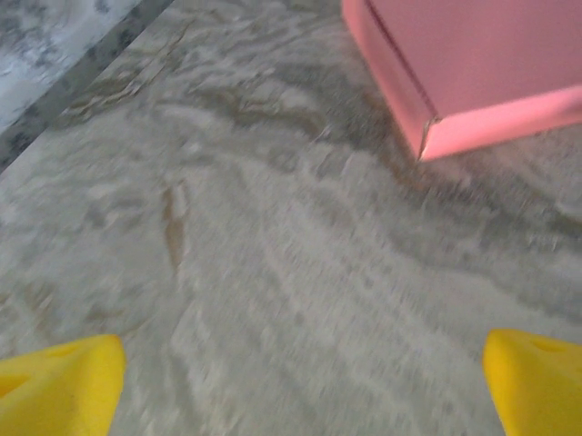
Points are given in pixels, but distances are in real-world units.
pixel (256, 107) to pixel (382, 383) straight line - 156 mm
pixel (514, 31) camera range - 173 mm
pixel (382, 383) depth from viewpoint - 132 mm
